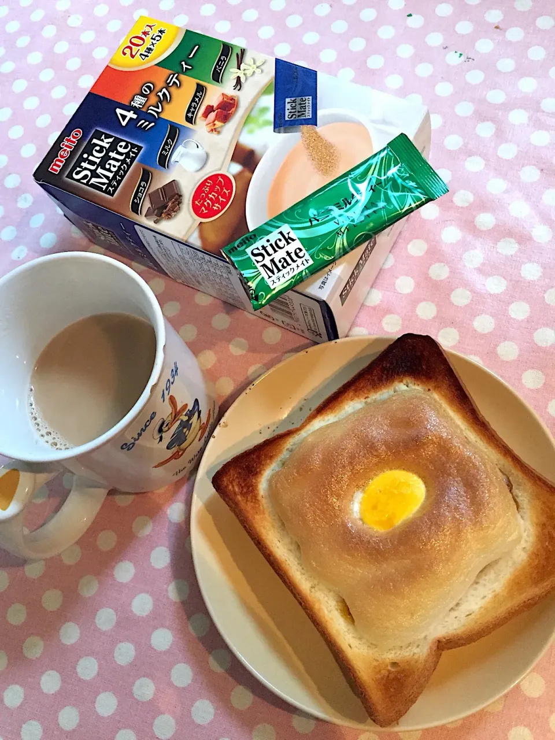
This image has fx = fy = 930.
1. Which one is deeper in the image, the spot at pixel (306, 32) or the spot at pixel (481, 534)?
spot at pixel (306, 32)
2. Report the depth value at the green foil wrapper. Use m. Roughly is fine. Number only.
0.40
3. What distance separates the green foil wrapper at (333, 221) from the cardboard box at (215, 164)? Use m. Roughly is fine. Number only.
0.06
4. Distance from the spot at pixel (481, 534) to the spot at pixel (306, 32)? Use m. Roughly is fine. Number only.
0.29
